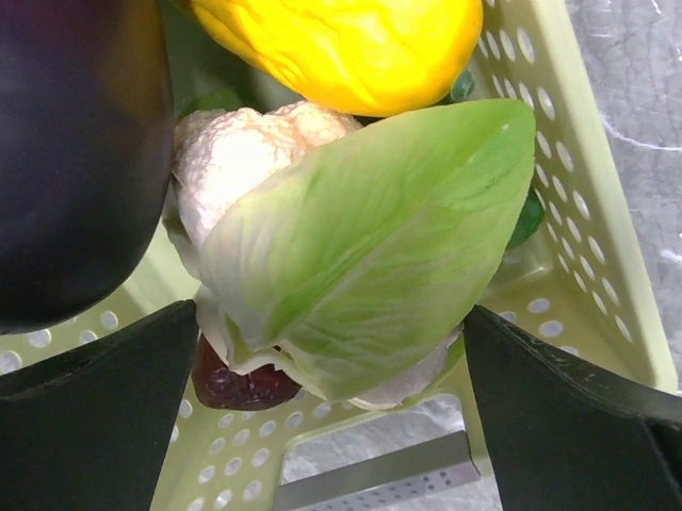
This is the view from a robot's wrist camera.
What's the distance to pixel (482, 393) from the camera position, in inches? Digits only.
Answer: 5.0
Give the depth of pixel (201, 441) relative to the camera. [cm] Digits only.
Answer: 22.8
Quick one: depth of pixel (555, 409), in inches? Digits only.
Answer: 3.3
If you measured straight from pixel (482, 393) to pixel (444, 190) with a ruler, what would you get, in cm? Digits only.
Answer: 6.3
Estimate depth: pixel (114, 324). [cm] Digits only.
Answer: 21.5
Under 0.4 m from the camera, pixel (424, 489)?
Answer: yes
